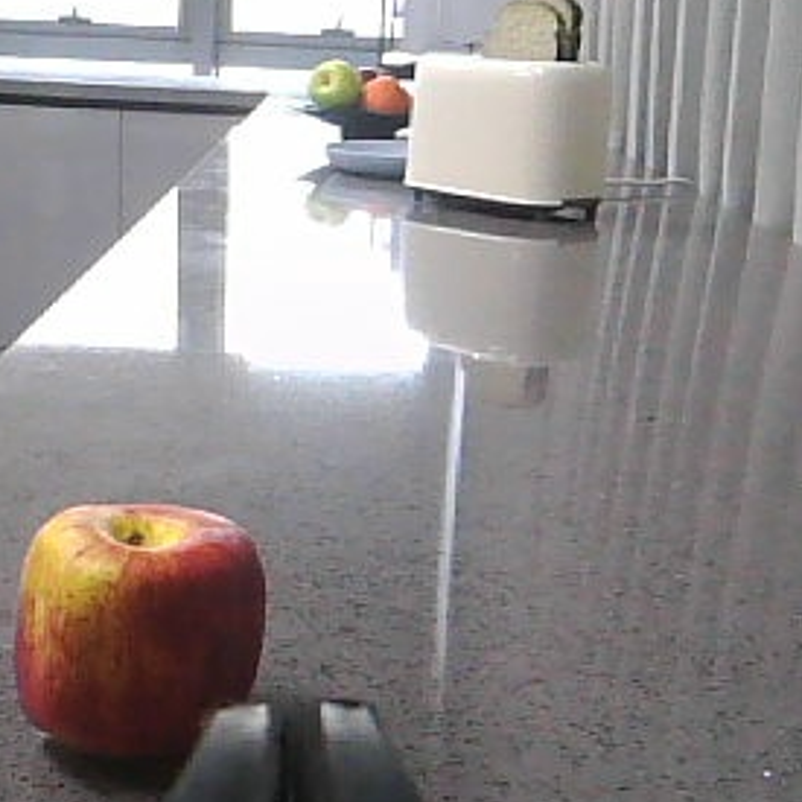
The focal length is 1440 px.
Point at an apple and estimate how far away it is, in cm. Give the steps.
Location: (138, 637)
Edges: (139, 505), (139, 753)
Size in the image = 753 − 505 = 248 px
Physical size ≈ 7.1 cm
Depth = focal length × physical size ÷ size in the image = 1440 × 7.1 ÷ 248 = 41.2 cm
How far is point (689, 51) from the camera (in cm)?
204.7
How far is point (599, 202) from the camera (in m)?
1.687
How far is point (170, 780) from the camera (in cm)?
39.8
